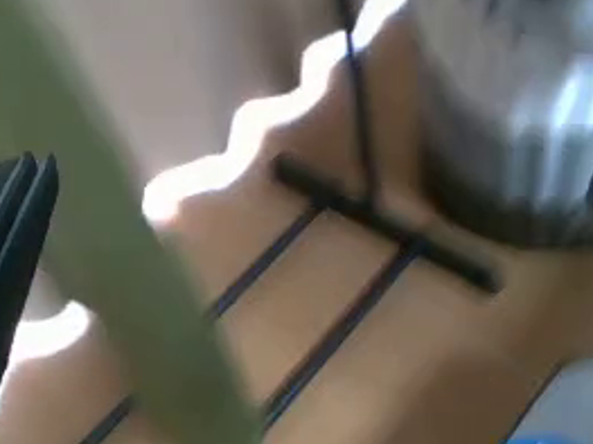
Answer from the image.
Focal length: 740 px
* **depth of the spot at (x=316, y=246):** 40.0 inches
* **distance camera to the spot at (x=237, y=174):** 43.8 inches
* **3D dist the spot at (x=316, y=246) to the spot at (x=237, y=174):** 7.3 inches
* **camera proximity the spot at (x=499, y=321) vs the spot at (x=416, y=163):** The spot at (x=499, y=321)
